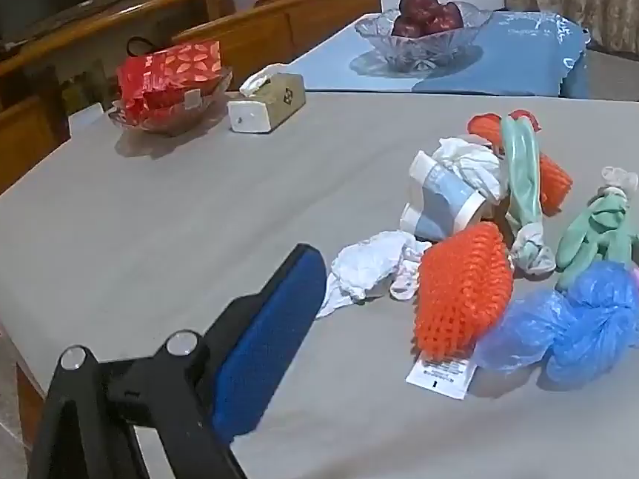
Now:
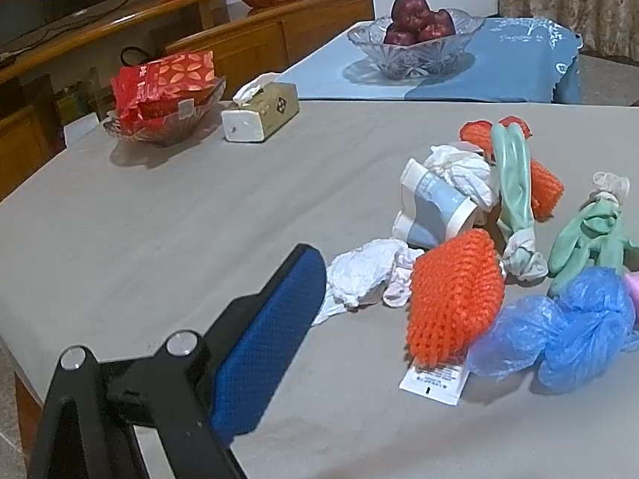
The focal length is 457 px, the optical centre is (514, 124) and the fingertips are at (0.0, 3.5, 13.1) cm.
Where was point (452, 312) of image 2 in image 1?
[461, 305]
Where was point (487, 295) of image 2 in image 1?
[496, 288]
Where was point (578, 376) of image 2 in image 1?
[587, 371]
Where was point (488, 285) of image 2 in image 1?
[497, 278]
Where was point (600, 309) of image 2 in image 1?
[609, 305]
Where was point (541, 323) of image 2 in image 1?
[550, 317]
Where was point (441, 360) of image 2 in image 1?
[449, 354]
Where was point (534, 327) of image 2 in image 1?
[542, 322]
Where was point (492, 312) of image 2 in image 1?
[501, 306]
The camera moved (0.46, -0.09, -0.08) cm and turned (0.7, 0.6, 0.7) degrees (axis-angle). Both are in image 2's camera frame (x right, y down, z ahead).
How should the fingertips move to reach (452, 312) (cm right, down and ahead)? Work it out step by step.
Same point in image 1: (461, 305)
Lens distortion: too large to triangulate
Estimated depth ≈ 28.5 cm
Right of the camera ≈ -4.2 cm
Down from the camera ≈ 12.6 cm
Offset = (right, down, depth) - fingertips = (-4.2, 12.6, 28.5) - (0.0, 3.5, 13.1) = (-4.2, 9.1, 15.4) cm
Between the fingers? no
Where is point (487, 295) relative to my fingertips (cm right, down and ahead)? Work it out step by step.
Same point in image 1: (496, 288)
Lens distortion: small
With the camera's turn undone = (496, 288) rotated by (-0.7, -0.6, -0.7) degrees = (493, 295)
Parallax in x = 493 - 487 = 6 px, too small to triangulate
Estimated depth ≈ 31.3 cm
Right of the camera ≈ -2.0 cm
Down from the camera ≈ 12.3 cm
Offset = (right, down, depth) - fingertips = (-2.0, 12.3, 31.3) - (0.0, 3.5, 13.1) = (-2.0, 8.8, 18.2) cm
Between the fingers? no
